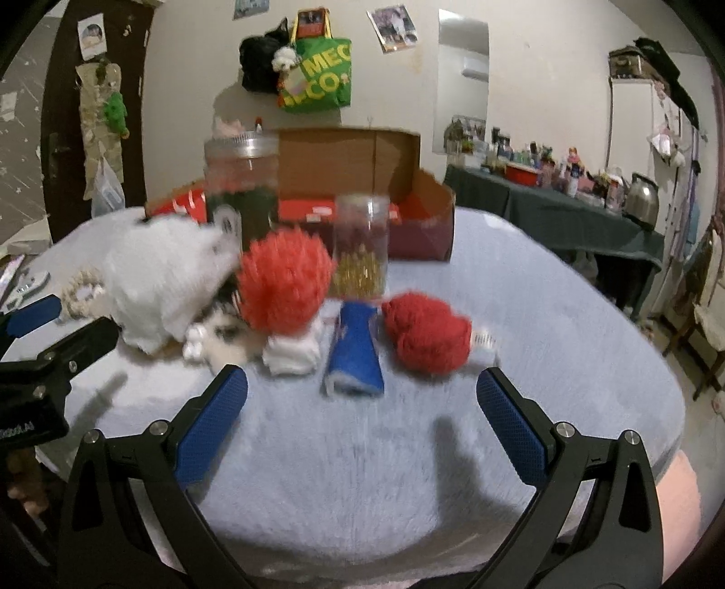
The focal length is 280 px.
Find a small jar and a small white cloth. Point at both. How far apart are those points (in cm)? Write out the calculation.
Small jar: pixel (361, 245), depth ≈ 20.2 cm
Small white cloth: pixel (292, 356), depth ≈ 14.4 cm
Gap across the image ≈ 7.7 cm
Depth gap = 20.2 - 14.4 = 5.8 cm
Distance = sqrt(gap across the image^2 + depth gap^2) = sqrt(7.7^2 + 5.8^2) = 9.6 cm
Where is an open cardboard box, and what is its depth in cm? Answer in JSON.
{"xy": [394, 167], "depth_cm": 47.4}
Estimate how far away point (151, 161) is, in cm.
126.2
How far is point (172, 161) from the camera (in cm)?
128.3
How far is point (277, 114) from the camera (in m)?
1.21
